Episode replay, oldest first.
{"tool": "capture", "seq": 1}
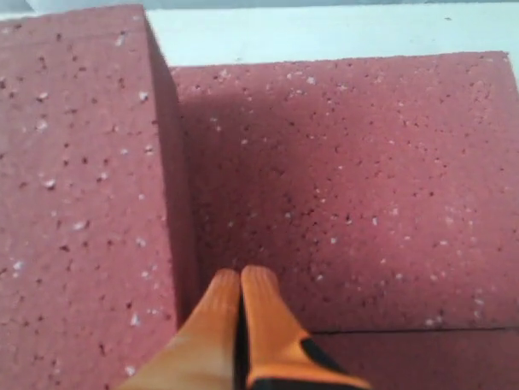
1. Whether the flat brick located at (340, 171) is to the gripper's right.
Yes
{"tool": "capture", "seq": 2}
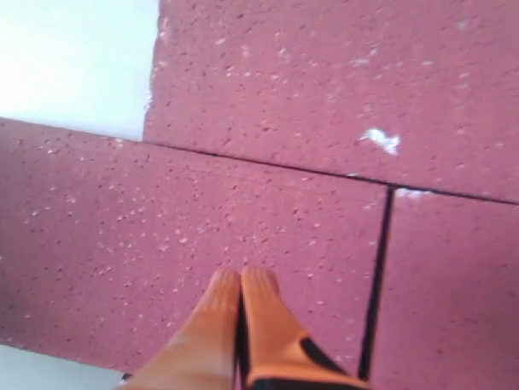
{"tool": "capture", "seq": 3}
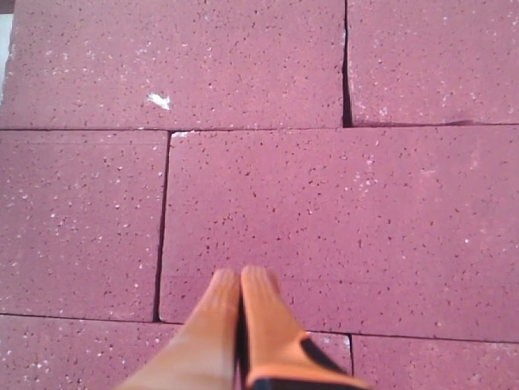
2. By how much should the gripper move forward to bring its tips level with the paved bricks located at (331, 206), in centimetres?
Approx. 12.7 centimeters
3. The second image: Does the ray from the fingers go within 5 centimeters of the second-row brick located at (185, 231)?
Yes
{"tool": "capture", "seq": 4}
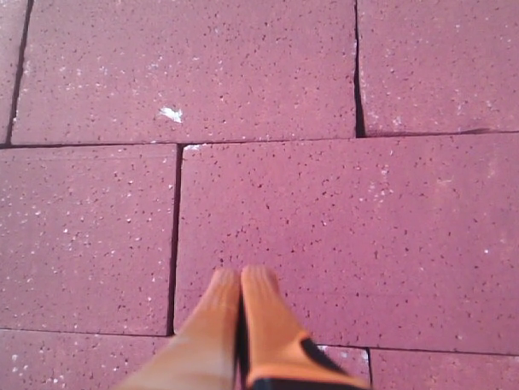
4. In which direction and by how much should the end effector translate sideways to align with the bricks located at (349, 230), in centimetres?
6.2 centimeters right
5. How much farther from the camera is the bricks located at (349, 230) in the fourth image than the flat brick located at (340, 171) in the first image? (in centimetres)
7.6 centimeters
